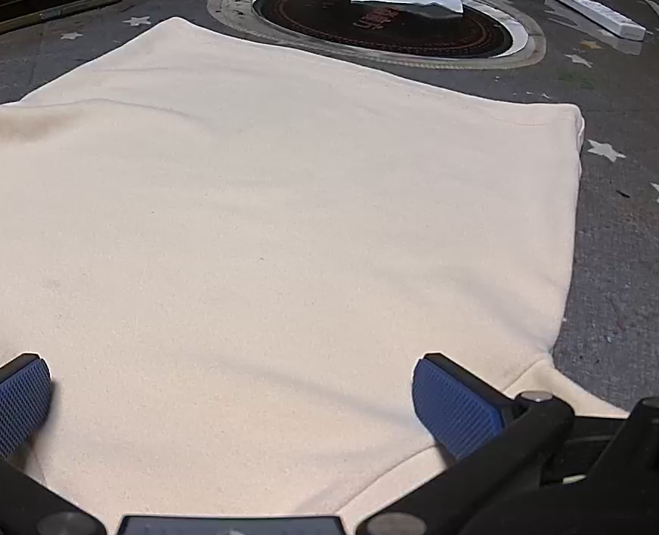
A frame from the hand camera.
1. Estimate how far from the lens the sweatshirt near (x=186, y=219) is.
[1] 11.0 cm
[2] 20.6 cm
[2] 20.6 cm
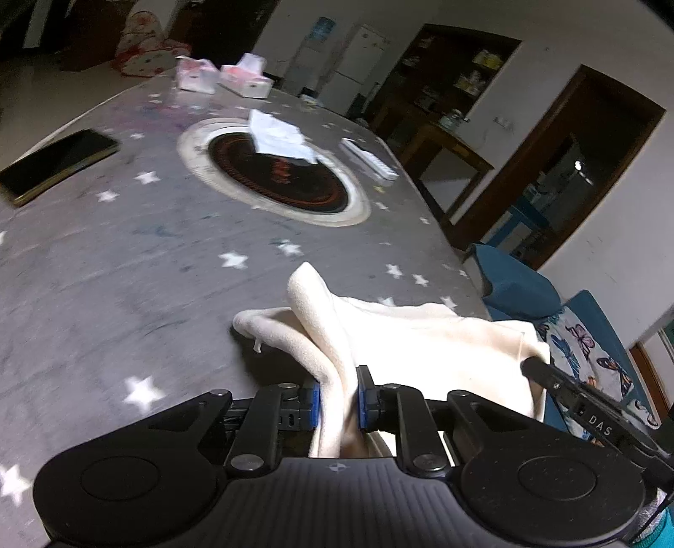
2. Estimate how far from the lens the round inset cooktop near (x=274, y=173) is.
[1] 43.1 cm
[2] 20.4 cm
[1] 43.1 cm
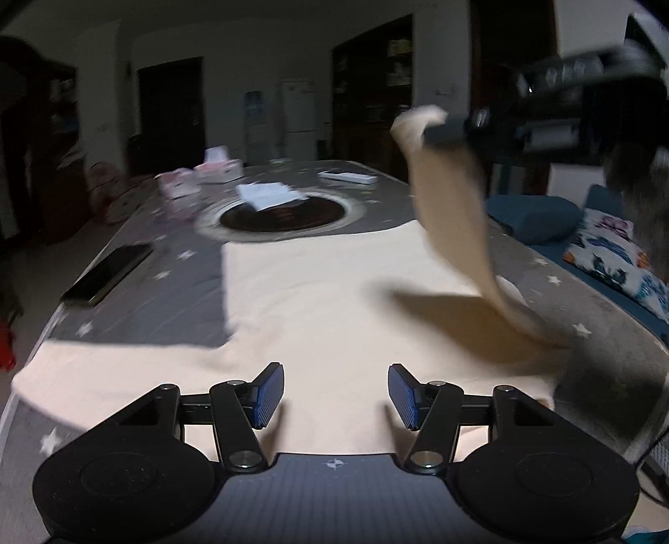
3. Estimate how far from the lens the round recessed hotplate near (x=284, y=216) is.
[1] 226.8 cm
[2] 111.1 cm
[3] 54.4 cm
[3] 54.4 cm
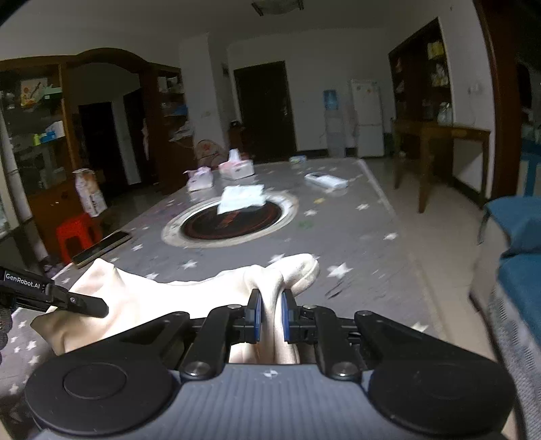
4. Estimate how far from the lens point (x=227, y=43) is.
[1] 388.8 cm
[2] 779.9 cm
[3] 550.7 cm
[1] 388.8 cm
